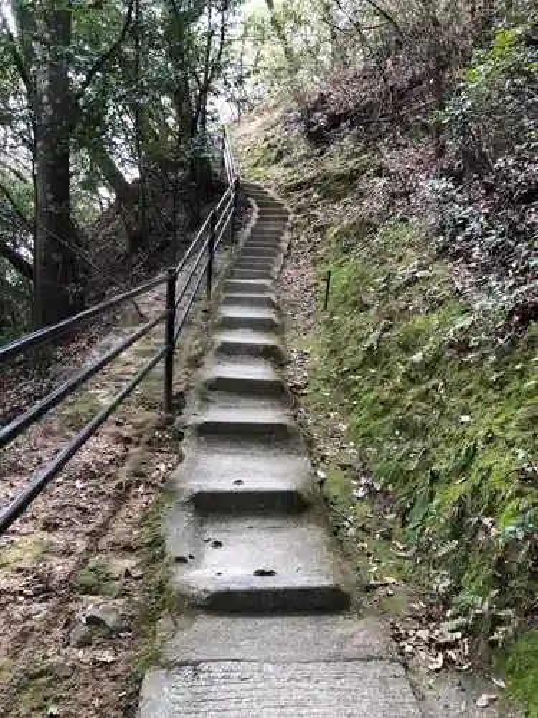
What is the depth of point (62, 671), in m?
2.526
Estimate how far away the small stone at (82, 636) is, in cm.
268.2
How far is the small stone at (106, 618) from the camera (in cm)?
277.7
